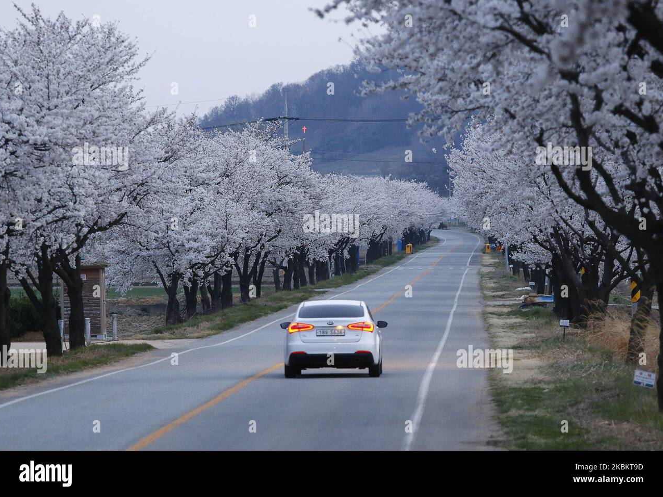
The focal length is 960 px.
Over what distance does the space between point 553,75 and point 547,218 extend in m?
16.6

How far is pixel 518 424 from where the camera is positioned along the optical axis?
41.5 ft

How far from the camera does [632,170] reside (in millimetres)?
12532

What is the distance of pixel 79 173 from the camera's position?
22701 mm

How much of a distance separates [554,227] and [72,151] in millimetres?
14474

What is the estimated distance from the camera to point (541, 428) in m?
12.3

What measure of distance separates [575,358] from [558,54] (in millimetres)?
14564

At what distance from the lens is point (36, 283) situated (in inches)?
1078

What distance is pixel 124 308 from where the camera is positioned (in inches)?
2542

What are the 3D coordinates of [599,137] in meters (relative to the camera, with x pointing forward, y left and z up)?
(13.95, -3.89, 1.61)

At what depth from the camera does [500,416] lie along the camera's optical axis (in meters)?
13.8

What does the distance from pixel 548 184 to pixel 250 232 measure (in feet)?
84.9

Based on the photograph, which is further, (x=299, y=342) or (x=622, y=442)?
(x=299, y=342)

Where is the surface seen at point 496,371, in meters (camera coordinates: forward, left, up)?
(20.63, -3.54, -2.63)

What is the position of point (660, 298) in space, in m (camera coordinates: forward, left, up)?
(12.68, -4.33, -0.65)

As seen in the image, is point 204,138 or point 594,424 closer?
point 594,424

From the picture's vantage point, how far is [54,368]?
21.8 m

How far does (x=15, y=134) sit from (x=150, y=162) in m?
9.39

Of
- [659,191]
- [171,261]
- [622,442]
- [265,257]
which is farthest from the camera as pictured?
[265,257]

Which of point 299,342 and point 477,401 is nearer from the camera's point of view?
point 477,401

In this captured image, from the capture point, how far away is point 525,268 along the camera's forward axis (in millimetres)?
68816

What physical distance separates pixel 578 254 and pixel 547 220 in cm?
649

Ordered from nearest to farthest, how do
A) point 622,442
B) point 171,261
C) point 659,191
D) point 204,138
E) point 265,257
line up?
point 622,442, point 659,191, point 171,261, point 204,138, point 265,257
